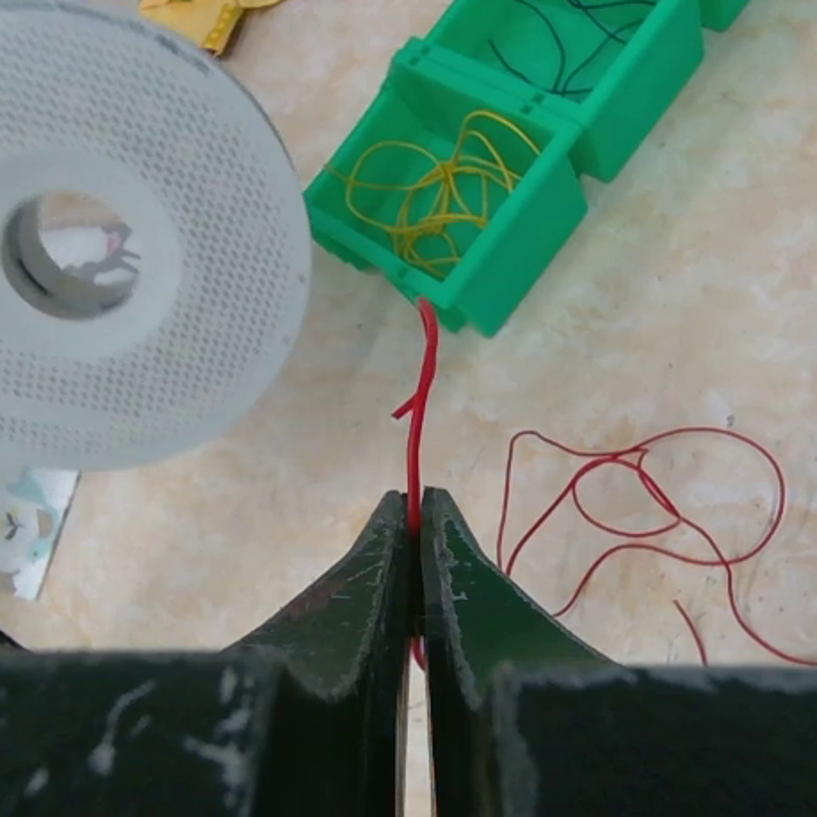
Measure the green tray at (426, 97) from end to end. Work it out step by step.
True size ≈ 12.3 cm
Edge pixels: (392, 284), (512, 96)
Size in the image = √((512 − 392)² + (284 − 96)²) = 223 px
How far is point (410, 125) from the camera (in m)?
0.525
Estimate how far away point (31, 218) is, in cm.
31.8
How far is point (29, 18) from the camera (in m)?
0.279
